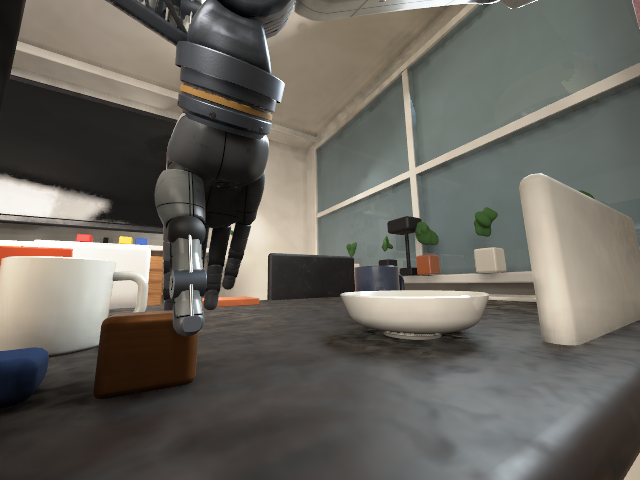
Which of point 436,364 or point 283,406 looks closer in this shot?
point 283,406

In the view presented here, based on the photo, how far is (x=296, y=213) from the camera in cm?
330.0

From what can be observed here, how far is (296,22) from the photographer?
1.857m

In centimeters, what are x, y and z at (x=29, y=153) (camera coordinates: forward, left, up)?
(181.2, 208.0, 61.9)

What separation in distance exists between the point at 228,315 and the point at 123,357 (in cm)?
40.5

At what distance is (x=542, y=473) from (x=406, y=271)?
5.200 ft

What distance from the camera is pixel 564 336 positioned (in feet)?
0.848

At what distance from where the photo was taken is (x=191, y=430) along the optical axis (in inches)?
4.63

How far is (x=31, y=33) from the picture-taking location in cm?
190.5

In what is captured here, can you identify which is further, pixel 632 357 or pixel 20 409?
pixel 632 357

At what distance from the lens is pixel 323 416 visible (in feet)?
0.420

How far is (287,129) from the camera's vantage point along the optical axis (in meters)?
3.104

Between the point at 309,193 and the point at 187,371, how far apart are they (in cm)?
326.9

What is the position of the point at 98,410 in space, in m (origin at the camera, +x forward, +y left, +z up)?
(0.138, 0.121, -0.093)

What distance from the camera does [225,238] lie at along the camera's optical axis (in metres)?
0.246

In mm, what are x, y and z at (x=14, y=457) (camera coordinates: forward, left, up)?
(101, 122, -87)

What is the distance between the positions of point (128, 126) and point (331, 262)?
2.218 m

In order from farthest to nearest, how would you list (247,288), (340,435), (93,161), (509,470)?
(247,288), (93,161), (340,435), (509,470)

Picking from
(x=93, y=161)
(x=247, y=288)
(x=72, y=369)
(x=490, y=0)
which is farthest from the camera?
(x=247, y=288)

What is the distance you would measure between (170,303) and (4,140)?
266.7 centimetres

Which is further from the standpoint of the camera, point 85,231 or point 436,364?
point 85,231

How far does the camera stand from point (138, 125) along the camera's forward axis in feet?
7.180

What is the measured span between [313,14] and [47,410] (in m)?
0.283
